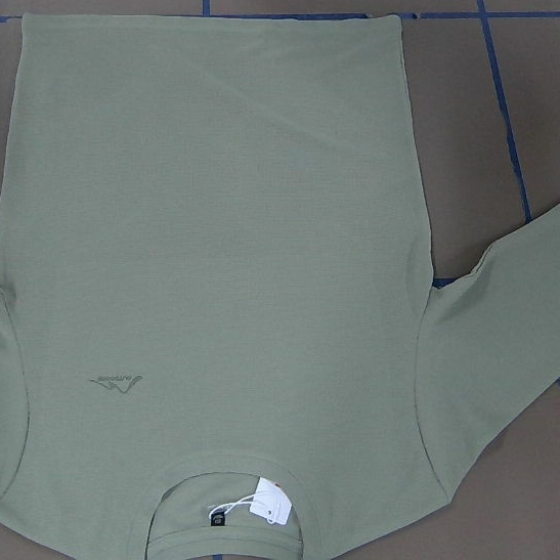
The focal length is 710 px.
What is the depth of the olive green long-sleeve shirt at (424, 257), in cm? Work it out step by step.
Physical span ≈ 62.9 cm
Opposite edges: (404, 15), (443, 499)
Span in the image = √((443 − 404)² + (499 − 15)²) = 486 px
Depth = focal length × physical span ÷ span in the image = 710 × 62.9 ÷ 486 = 91.9 cm
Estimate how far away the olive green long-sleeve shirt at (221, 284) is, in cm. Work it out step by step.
Physical span ≈ 50.1 cm
Opposite edges: (7, 272), (435, 295)
Span in the image = √((435 − 7)² + (295 − 272)²) = 429 px
Depth = focal length × physical span ÷ span in the image = 710 × 50.1 ÷ 429 = 82.9 cm
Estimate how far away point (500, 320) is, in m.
0.832
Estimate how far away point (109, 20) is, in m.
0.979
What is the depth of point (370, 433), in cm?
77.3
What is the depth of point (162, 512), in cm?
72.9
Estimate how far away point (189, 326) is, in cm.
81.2
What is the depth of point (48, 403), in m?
0.766
